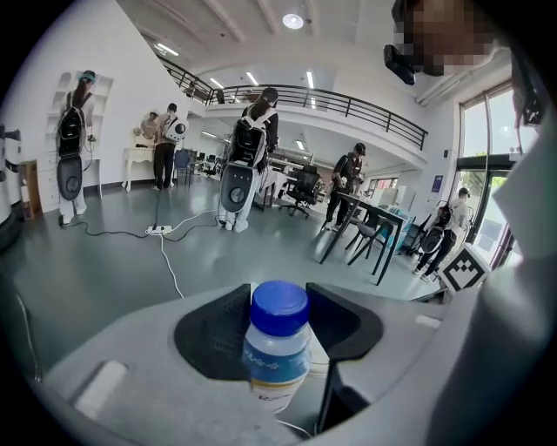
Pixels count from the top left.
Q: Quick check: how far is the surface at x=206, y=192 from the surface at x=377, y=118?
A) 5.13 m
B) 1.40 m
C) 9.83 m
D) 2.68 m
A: A) 5.13 m
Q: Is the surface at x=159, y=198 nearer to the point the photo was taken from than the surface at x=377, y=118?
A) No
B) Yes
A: B) Yes
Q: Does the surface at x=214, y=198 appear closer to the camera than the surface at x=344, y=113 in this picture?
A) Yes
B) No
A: A) Yes
